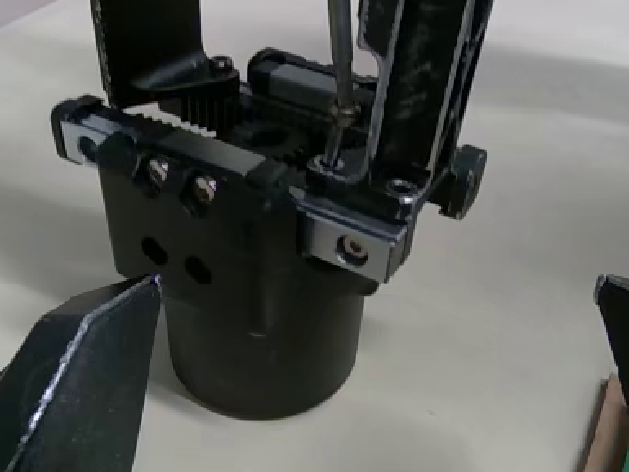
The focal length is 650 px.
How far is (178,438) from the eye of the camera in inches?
5.60

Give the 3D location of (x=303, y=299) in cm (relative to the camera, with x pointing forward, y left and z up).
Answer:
(12.2, 0.2, -1.2)

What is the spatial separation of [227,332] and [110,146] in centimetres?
4.2

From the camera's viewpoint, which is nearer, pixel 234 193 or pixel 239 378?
pixel 234 193

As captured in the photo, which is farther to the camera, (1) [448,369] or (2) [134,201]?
(1) [448,369]

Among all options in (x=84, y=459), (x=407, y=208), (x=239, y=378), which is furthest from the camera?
(x=239, y=378)

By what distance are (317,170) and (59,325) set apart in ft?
0.160

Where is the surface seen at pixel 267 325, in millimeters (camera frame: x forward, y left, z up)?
(122, 9, -17)

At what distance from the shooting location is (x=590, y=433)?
0.147m

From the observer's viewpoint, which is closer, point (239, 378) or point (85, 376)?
point (85, 376)

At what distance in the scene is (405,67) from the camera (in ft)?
0.308

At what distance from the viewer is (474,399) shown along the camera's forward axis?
0.153 m

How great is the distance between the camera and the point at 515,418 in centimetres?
14.9

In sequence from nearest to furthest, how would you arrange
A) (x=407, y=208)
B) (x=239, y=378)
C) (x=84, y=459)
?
(x=84, y=459) → (x=407, y=208) → (x=239, y=378)

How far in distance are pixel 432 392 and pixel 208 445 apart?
5.4cm

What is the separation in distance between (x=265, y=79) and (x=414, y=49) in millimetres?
56

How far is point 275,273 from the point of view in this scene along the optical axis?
112mm

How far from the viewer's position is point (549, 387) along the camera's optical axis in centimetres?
15.7

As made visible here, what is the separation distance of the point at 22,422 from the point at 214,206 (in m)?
0.050

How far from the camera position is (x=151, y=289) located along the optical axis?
3.91 inches

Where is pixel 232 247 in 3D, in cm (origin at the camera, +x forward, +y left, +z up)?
(10.8, 1.4, -0.2)

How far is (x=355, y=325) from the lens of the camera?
0.145 meters

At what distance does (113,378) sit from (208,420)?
0.069 metres
